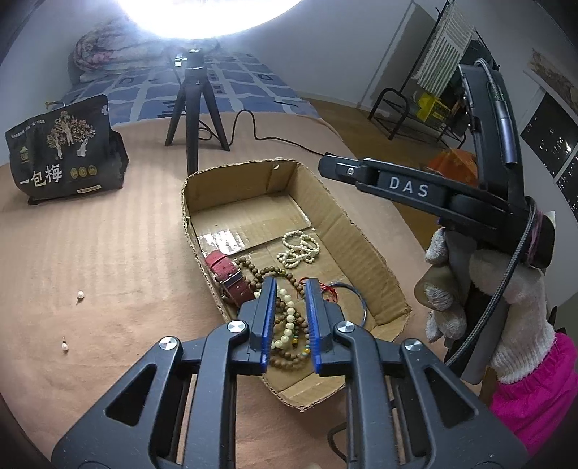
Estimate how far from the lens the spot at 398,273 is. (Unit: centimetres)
32 cm
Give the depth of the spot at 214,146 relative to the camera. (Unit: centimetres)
38 cm
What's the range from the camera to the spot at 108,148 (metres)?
0.21 m
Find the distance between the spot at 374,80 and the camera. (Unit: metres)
1.64 m
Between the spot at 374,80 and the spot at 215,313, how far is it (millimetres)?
2227 mm
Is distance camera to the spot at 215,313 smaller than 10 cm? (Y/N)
N
